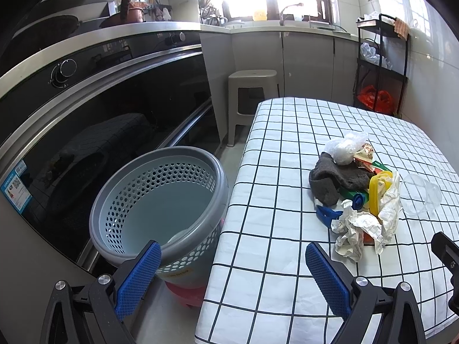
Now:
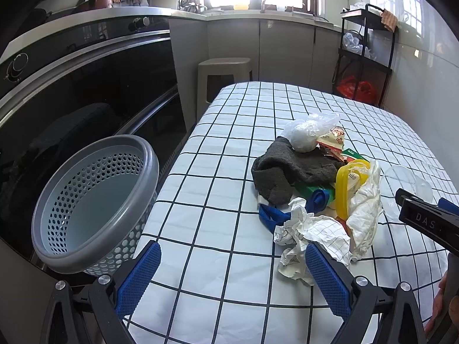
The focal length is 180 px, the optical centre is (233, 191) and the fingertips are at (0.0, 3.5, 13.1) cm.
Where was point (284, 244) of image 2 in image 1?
[338, 233]
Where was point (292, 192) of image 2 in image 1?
[338, 196]
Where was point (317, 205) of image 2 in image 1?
[357, 204]
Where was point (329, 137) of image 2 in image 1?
[362, 153]
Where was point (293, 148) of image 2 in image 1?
[335, 162]
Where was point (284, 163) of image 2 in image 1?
[333, 174]
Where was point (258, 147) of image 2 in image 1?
[306, 161]
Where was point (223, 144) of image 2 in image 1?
[278, 158]
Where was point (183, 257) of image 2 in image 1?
[265, 247]
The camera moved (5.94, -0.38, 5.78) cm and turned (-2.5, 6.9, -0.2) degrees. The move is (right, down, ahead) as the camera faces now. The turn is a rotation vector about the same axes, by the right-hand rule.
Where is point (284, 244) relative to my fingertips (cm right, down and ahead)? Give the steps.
Match in image 1: (338, 233)
Lens distortion: too large to triangulate
Depth ≈ 14.4 cm
Right of the camera ≈ 4.3 cm
Down from the camera ≈ 4.5 cm
From the fingertips = (right, down, depth) - fingertips = (4.3, 4.5, 14.4) - (0.0, 3.5, 13.1) = (4.3, 1.0, 1.3) cm
Is that point where the fingertips would close? maybe
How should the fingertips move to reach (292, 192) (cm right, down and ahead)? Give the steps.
Match in image 1: (338, 196)
Lens distortion: too large to triangulate
Depth ≈ 18.6 cm
Right of the camera = (x - centre x) · depth / focal length = (292 - 233) · 18.6 / 180 = 6.1 cm
Down from the camera = (y - centre y) · depth / focal length = (192 - 191) · 18.6 / 180 = 0.1 cm
From the fingertips = (right, down, depth) - fingertips = (6.1, 0.1, 18.6) - (0.0, 3.5, 13.1) = (6.1, -3.4, 5.5) cm
Is that point where the fingertips would close? no
